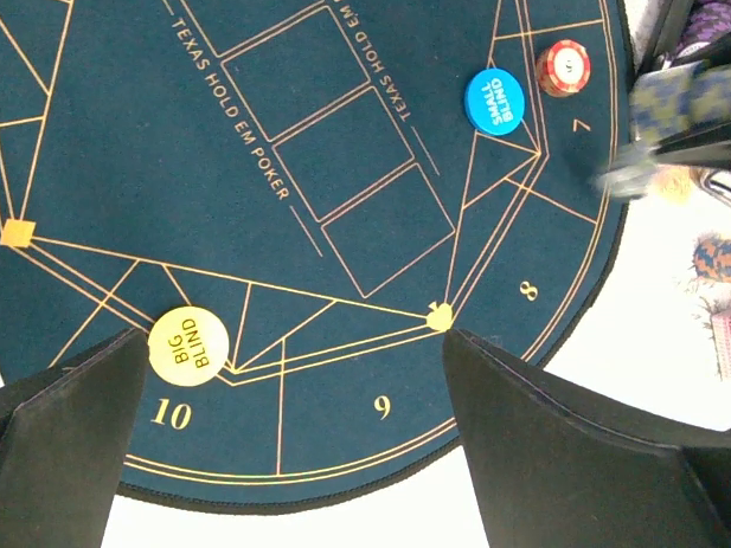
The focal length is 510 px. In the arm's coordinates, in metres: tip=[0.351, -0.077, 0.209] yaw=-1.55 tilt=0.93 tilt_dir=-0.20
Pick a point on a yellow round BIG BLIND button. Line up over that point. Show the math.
Yellow round BIG BLIND button: at (188, 335)
Where the gripper would land: (218, 305)
Error right in the image ≈ -0.019 m
Error up in the image ≈ -0.019 m
Image right, in the arm's axes = (cos(yaw), sin(yaw)) = (cos(-1.55), sin(-1.55)) = (0.021, -1.000)
Image up, in the arm's axes = (-sin(yaw), cos(yaw)) = (1.000, 0.021)
Move = error right × image right + error up × image up = -0.019 × (0.021, -1.000) + (-0.019) × (1.000, 0.021) = (-0.019, 0.019) m
Goal = tip + move = (0.351, -0.077) + (-0.019, 0.019) = (0.332, -0.058) m
Distance to move = √((-0.019)² + 0.019²) = 0.027 m
Already lined up (within 0.02 m)? 0.027 ≥ 0.02, so no
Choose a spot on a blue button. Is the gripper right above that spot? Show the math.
Blue button: at (495, 98)
Where the gripper would land: (218, 305)
Error right in the image ≈ 0.205 m
Error up in the image ≈ 0.154 m
Image right, in the arm's axes = (cos(yaw), sin(yaw)) = (cos(-1.55), sin(-1.55)) = (0.021, -1.000)
Image up, in the arm's axes = (-sin(yaw), cos(yaw)) = (1.000, 0.021)
Move = error right × image right + error up × image up = 0.205 × (0.021, -1.000) + 0.154 × (1.000, 0.021) = (0.158, -0.202) m
Goal = tip + move = (0.351, -0.077) + (0.158, -0.202) = (0.509, -0.279) m
Distance to move = √(0.158² + (-0.202)²) = 0.256 m
Lined up (within 0.02 m)? 0.256 ≥ 0.02, so no
